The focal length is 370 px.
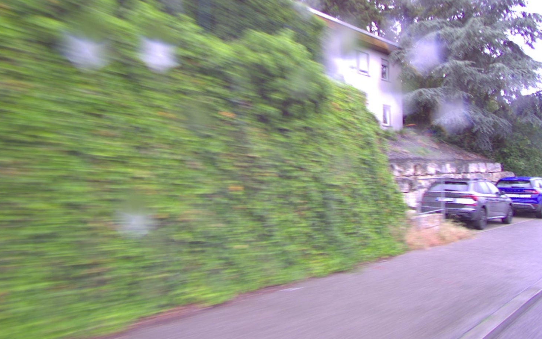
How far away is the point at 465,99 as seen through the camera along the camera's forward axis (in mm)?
21806

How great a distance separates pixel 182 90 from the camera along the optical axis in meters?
4.89

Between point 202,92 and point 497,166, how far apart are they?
19302 millimetres

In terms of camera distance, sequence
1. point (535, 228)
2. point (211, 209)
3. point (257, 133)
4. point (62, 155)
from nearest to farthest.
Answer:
point (62, 155), point (211, 209), point (257, 133), point (535, 228)

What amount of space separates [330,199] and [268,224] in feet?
4.98

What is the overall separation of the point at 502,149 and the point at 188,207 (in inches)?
882

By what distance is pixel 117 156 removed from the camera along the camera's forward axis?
13.1 feet

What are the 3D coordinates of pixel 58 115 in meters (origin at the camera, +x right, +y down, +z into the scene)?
(-2.15, -0.53, 3.55)

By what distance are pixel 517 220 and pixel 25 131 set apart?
15.7 m

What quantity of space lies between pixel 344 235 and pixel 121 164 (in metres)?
4.11

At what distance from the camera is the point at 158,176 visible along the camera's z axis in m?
4.22

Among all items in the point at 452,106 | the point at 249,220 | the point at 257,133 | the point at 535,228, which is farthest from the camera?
the point at 452,106

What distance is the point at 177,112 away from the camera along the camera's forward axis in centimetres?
476

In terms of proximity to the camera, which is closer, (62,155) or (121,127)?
(62,155)

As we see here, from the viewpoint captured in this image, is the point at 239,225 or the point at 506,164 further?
the point at 506,164

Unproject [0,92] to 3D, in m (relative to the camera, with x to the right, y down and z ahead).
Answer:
(-2.53, -0.69, 3.23)

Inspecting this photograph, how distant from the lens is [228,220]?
4853mm

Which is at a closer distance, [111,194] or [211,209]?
[111,194]

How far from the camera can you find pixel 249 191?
5.20m

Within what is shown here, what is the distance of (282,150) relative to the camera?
230 inches

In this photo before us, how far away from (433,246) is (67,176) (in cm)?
728

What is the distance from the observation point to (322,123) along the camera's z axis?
675 centimetres

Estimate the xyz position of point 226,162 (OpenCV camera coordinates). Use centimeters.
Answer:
(-62, -9, 509)
